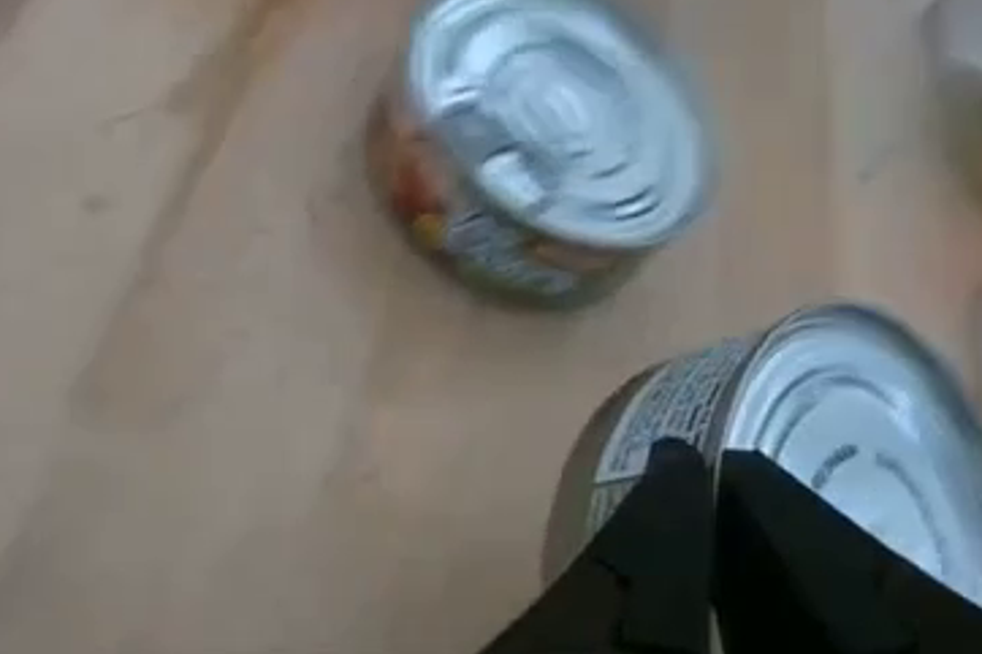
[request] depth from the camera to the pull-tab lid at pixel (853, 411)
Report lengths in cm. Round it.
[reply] 14 centimeters
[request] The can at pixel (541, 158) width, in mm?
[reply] 74 millimeters
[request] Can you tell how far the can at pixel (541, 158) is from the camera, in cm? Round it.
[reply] 20 centimeters
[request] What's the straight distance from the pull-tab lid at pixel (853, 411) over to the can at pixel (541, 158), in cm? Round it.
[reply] 10 centimeters
